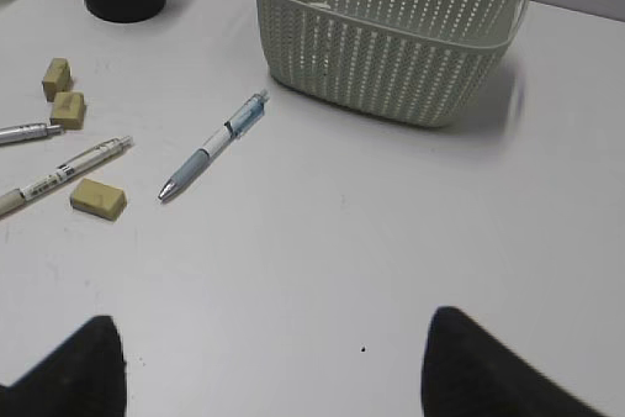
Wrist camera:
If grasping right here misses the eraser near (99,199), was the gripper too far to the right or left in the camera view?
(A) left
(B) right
B
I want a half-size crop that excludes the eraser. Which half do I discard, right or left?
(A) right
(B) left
B
